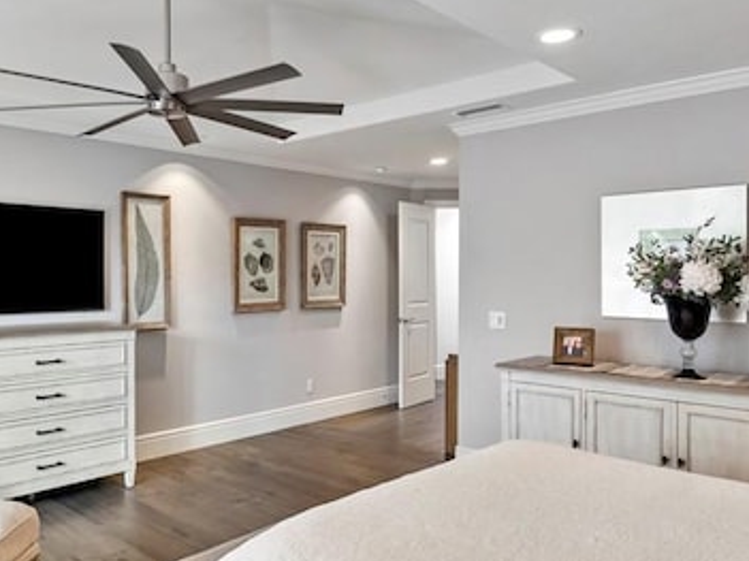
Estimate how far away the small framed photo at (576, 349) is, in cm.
374.8
